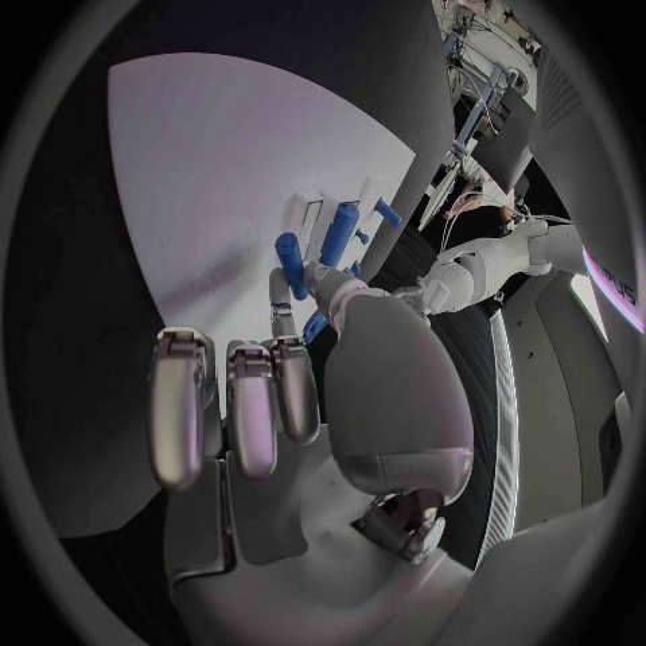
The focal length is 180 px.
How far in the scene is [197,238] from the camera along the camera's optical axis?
3.35 inches

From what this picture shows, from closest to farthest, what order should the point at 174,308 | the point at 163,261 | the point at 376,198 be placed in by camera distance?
the point at 163,261
the point at 174,308
the point at 376,198

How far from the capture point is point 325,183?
14.2 centimetres

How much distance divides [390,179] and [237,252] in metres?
0.256

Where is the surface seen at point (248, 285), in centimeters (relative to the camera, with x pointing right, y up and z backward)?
(-6.0, 2.5, -15.1)

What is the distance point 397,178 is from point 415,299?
0.704 feet

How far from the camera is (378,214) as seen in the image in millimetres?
291

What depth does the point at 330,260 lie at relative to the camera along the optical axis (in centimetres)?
18.7

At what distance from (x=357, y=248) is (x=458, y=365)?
1.508 meters

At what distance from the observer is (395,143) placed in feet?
0.594

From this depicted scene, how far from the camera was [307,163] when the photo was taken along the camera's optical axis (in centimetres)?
11.4

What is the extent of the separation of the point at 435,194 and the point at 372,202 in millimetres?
1506

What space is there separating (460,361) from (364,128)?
5.681 ft

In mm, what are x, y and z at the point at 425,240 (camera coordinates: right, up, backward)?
(1453, 880, -2090)

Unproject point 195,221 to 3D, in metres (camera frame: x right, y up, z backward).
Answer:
(-0.065, 0.043, -0.078)

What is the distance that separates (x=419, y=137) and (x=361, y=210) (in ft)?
0.608

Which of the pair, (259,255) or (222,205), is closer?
(222,205)

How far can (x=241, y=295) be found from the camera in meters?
0.150

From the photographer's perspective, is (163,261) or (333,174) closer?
(163,261)

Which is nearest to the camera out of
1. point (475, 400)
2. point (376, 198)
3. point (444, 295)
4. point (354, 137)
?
point (354, 137)

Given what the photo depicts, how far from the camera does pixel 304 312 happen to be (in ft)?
1.077

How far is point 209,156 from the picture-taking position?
0.063m
